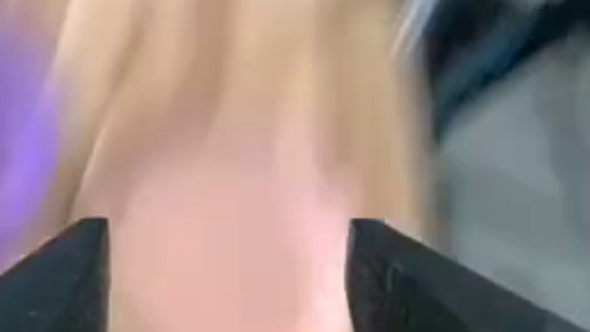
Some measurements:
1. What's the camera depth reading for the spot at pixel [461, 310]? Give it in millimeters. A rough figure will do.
80
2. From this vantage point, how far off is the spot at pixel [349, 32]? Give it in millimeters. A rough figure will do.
654
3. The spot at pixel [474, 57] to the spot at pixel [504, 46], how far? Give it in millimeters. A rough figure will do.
38
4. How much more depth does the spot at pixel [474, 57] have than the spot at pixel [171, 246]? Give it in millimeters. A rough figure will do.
493
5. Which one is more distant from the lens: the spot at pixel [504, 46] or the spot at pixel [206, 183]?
spot at pixel [504, 46]
